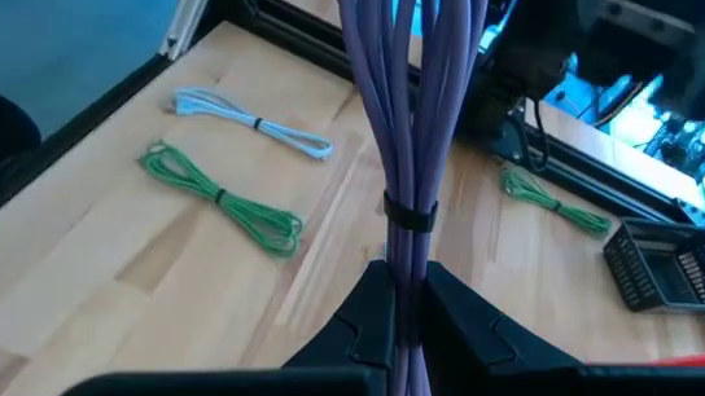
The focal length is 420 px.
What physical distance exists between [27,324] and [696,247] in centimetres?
71.0

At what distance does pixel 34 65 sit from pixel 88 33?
0.240m

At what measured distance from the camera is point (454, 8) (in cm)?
7.7

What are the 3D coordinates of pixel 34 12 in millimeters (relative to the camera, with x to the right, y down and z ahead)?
(-1129, -660, 1538)

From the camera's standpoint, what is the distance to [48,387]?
0.272 m

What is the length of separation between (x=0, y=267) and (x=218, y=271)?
147 mm

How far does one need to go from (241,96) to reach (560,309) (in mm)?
421

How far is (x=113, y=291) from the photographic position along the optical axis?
1.039ft

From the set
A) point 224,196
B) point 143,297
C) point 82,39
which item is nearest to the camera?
point 143,297

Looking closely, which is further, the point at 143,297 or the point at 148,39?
the point at 148,39

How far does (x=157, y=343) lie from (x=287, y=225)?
13.6 centimetres

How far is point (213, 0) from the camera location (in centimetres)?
51.1

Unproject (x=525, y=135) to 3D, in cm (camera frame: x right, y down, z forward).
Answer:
(23.7, -8.6, 56.6)

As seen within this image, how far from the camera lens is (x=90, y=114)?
0.400 metres

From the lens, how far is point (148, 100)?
432 mm

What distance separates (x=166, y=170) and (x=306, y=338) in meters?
0.195

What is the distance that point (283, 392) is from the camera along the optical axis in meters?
0.035

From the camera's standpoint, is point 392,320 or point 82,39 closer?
point 392,320

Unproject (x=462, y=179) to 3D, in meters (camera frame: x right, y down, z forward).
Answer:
(0.134, -0.023, 0.509)

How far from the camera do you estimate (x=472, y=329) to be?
0.220ft

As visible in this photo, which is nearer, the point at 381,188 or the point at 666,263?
the point at 381,188

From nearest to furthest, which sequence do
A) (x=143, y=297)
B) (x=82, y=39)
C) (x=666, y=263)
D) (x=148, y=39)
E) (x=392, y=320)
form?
(x=392, y=320) < (x=143, y=297) < (x=148, y=39) < (x=666, y=263) < (x=82, y=39)

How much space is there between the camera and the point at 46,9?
155.9 centimetres
